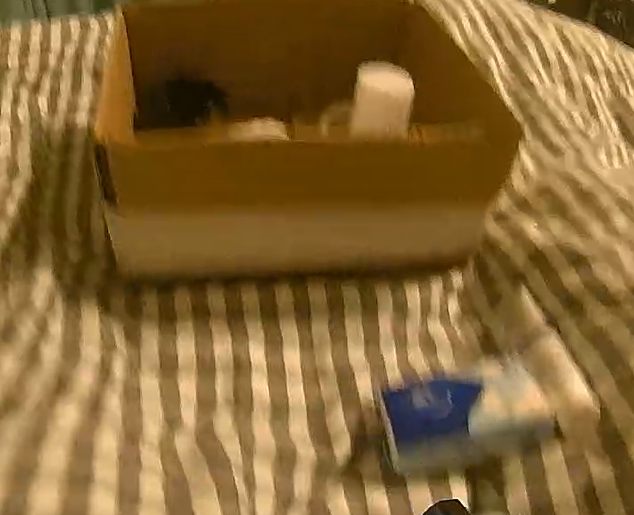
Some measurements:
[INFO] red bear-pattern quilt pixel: Not found
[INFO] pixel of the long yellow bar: No long yellow bar visible
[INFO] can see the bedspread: Yes
